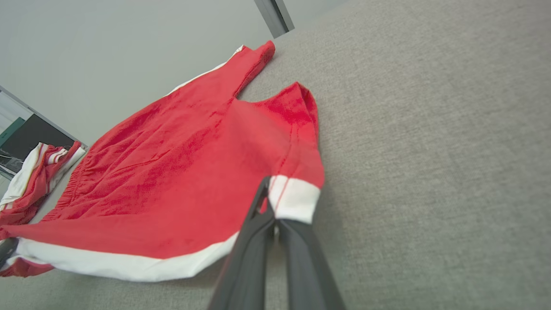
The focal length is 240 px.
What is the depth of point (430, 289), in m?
0.097
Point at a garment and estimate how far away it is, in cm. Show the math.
Pixel: (143, 222)
Edges: (61, 268), (316, 109)
Span in the image = sqrt((316 - 61)**2 + (268 - 109)**2) = 301 px
Physical span ~ 21.8 cm
Depth = focal length * physical span / span in the image = 240 * 21.8 / 301 = 17.4 cm
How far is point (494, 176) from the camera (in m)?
0.107
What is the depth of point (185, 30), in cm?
65.0
